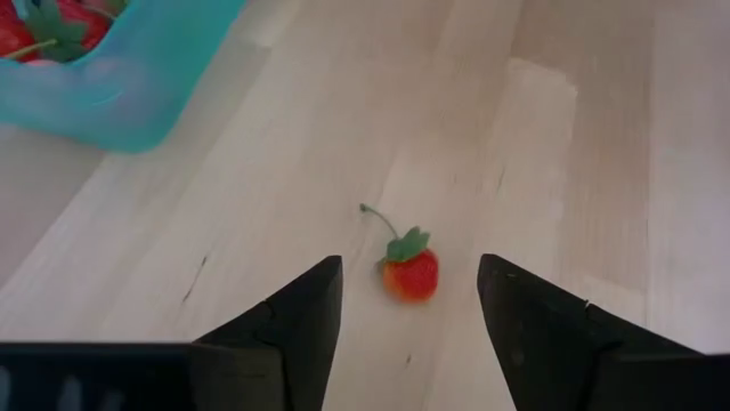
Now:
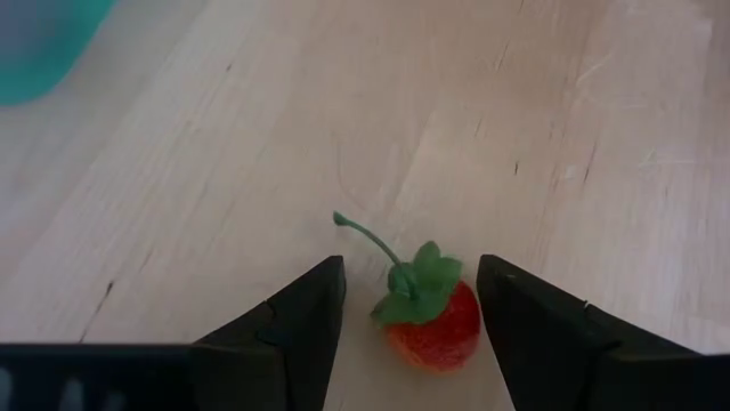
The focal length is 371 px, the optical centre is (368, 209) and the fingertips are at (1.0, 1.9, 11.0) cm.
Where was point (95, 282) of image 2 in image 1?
[195, 257]
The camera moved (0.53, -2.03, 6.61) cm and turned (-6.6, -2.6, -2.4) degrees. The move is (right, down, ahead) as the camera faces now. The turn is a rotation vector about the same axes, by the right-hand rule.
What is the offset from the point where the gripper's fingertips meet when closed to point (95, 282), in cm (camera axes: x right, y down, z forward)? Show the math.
Match in image 1: (195, 257)
Lens distortion: small
With the camera's turn undone = (195, 257) rotated by (6.6, 2.6, 2.4) degrees = (215, 207)
Disparity in x = 215 - 95 = 120 px
Pixels from centre = 215 - 368 = -153 px
Depth = (focal length * move right - pixels from centre * move ahead) / disparity = (371 * 0.53 - (-153) * 6.61) / 120 = (196.63 - (-1011.33)) / 120 = 1207.96 / 120 = 10.1 cm
Right of the camera = (x - centre x) * depth / focal length = (95 - 368) * 10.1 / 371 = -7.4 cm
Down from the camera = (y - centre y) * depth / focal length = (282 - 209) * 10.1 / 371 = 2.0 cm
From the fingertips = (right, down, depth) - fingertips = (-7.4, 2.0, 10.1) - (1.0, 1.9, 11.0) = (-8.4, 0.1, -0.9) cm
Would closing now pinch that exact spot? no
